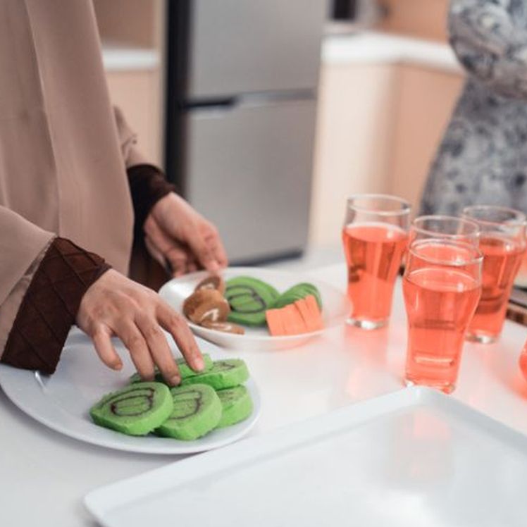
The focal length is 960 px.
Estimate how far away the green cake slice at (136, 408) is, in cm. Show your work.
Edges: (93, 422), (170, 389)
True size ≈ 7.3 cm
Size in pixels = √((170 - 93)² + (422 - 389)²) = 84 px
Distance = focal length · true size / size in pixels = 960 · 7.3 / 84 = 83.4 cm
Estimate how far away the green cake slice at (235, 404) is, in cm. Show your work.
Edges: (235, 386), (235, 425)
True size ≈ 3.5 cm
Size in pixels = 425 - 386 = 39 px
Distance = focal length · true size / size in pixels = 960 · 3.5 / 39 = 86.2 cm
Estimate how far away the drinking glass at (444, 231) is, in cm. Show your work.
Edges: (410, 228), (479, 232)
True size ≈ 7.9 cm
Size in pixels = √((479 - 410)² + (232 - 228)²) = 69 px
Distance = focal length · true size / size in pixels = 960 · 7.9 / 69 = 109.9 cm
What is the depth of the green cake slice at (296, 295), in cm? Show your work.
Edges: (271, 304), (321, 303)
True size ≈ 5.9 cm
Size in pixels = √((321 - 271)² + (304 - 303)²) = 50 px
Distance = focal length · true size / size in pixels = 960 · 5.9 / 50 = 113.3 cm
